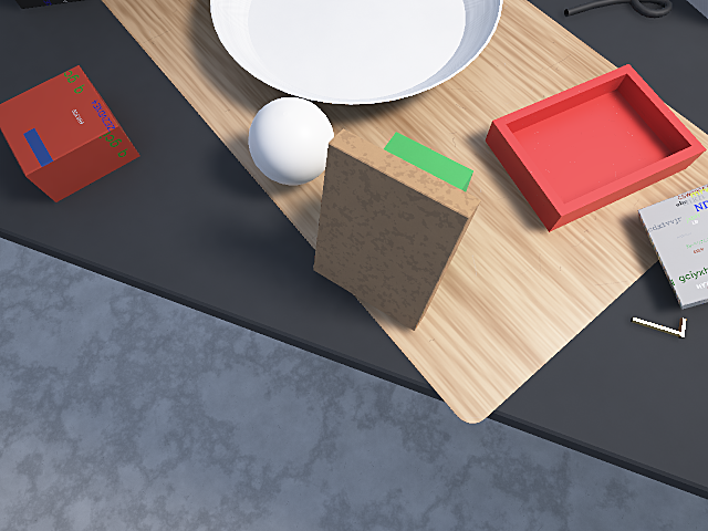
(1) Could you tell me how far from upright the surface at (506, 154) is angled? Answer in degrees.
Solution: 0
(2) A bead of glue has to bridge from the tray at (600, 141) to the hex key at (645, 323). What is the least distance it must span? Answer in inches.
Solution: 3
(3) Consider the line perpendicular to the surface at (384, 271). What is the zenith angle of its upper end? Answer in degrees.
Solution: 73
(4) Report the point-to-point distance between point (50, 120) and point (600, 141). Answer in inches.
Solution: 15
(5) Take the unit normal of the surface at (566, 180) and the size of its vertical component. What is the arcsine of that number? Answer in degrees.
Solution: 90
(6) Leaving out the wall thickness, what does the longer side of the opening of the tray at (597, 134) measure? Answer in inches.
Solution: 4
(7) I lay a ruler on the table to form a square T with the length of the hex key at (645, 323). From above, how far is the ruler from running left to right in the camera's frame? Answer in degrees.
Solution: 68
